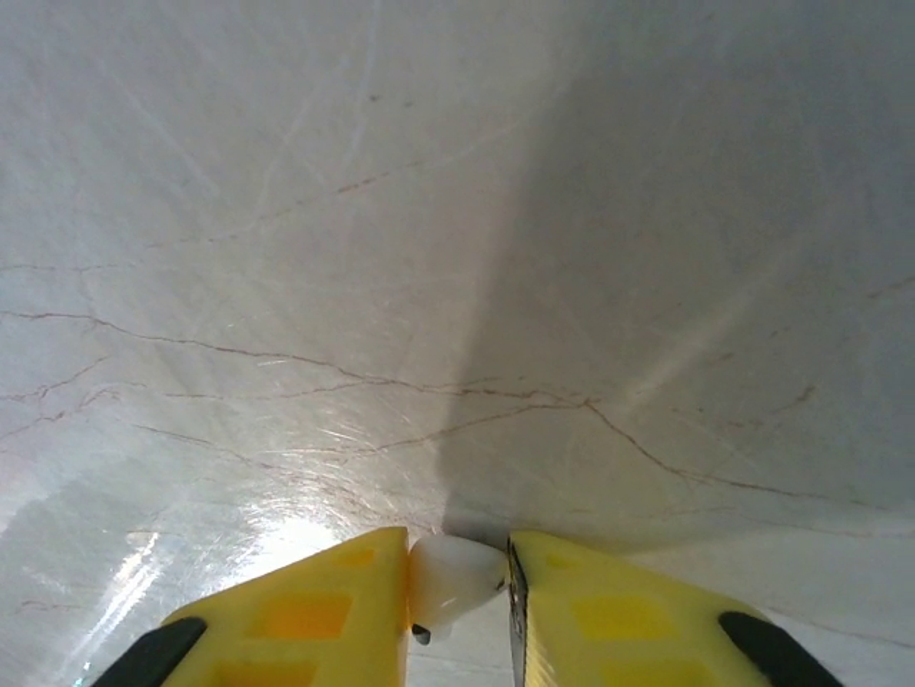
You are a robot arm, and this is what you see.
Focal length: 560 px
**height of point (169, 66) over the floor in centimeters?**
approximately 0.0 cm

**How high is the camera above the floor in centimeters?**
approximately 5.5 cm

